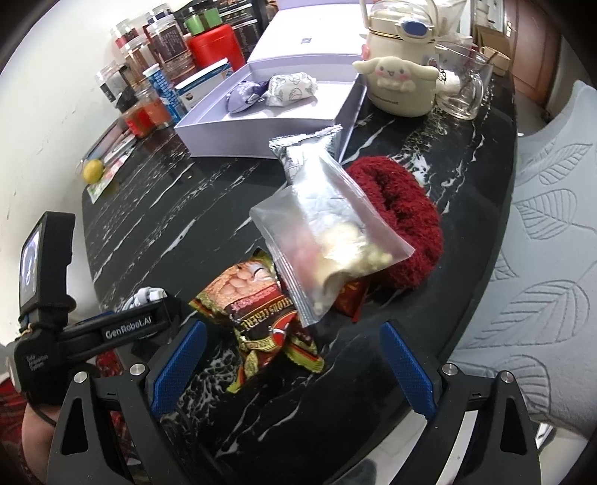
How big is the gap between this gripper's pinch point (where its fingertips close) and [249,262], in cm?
5.6

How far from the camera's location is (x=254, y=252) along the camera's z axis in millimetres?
192

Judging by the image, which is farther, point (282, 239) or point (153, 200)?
point (153, 200)

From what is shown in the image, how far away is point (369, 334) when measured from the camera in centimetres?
15.6

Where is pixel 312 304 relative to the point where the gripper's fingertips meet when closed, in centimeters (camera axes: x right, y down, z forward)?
(1.0, -0.8, 0.2)

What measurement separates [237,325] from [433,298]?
0.145 m

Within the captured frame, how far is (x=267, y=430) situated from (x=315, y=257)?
13.8cm

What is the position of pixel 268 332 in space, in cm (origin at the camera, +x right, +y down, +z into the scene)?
(-1.4, 4.3, 12.0)

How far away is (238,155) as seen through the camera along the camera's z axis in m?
0.264

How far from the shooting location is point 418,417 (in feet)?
0.407

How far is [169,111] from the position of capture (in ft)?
1.117

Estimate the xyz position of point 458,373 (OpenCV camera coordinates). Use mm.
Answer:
(62, 45, 61)

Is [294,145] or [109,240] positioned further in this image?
[109,240]

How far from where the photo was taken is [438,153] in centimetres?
21.0

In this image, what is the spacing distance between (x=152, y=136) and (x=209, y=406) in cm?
51.3

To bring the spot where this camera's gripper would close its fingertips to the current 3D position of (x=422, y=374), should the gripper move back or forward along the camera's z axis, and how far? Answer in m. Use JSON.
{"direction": "back", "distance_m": 0.061}

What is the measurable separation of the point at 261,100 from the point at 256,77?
0.318 feet

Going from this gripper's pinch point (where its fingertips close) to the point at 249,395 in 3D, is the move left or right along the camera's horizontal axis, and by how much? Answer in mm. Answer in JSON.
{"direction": "left", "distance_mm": 36}

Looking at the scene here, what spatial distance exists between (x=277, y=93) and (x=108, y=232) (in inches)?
13.20

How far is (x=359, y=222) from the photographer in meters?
0.129

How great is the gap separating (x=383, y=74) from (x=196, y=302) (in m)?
0.286

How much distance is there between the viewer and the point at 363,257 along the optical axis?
0.123 m

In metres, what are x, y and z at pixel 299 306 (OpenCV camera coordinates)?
(0.003, 0.030, 0.134)

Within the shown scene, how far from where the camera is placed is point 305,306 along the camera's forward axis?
133 mm

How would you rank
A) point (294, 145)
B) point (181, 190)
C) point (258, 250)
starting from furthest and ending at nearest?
1. point (181, 190)
2. point (258, 250)
3. point (294, 145)

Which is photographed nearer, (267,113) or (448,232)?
(448,232)

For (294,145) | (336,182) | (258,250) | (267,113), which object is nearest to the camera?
(336,182)
